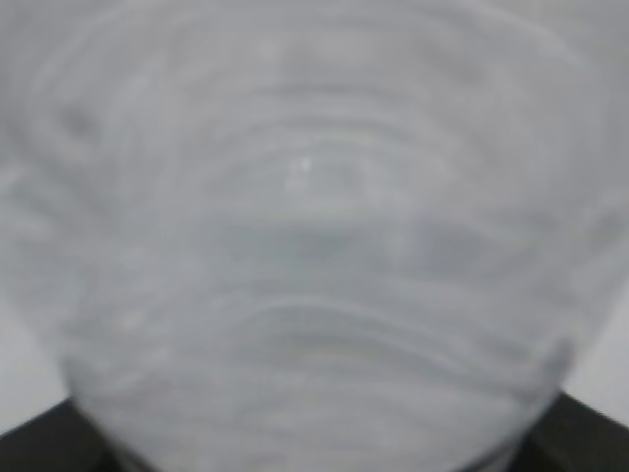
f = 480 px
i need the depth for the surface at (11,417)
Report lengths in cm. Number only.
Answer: 21.8
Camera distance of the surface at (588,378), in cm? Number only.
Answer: 23.9
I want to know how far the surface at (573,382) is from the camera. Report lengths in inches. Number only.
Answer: 9.3
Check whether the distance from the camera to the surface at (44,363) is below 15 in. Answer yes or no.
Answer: yes
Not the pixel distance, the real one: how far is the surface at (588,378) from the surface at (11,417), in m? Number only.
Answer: 0.272
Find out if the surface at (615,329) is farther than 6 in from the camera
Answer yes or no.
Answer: yes
